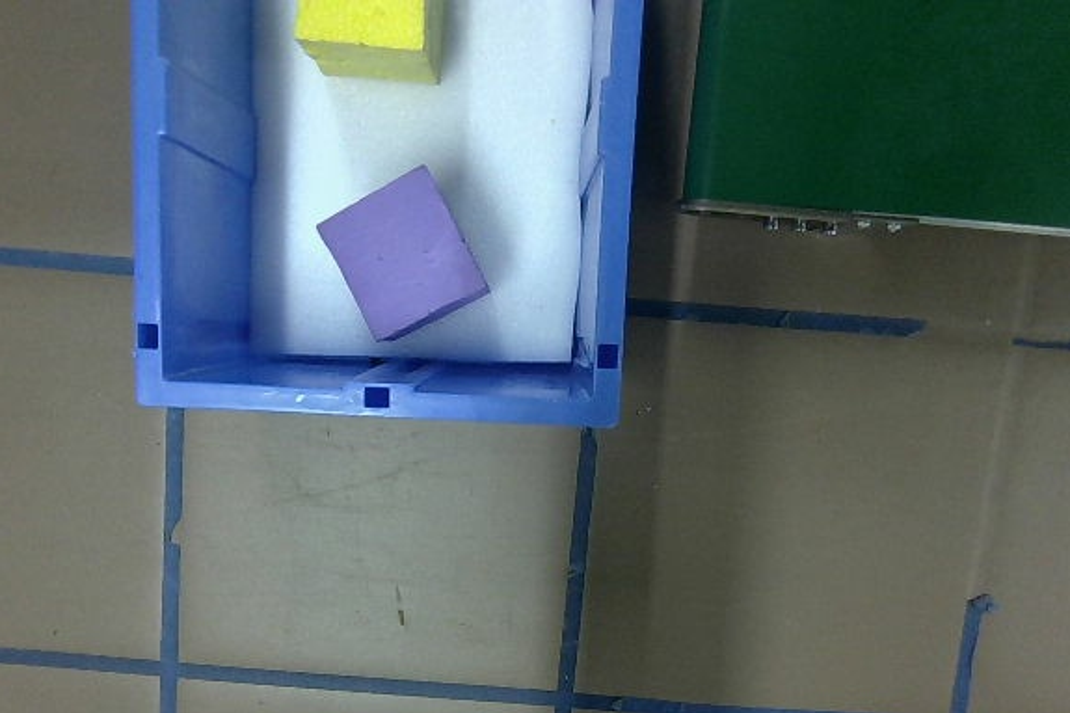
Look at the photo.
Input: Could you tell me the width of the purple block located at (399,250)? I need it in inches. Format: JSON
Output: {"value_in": 2.2}
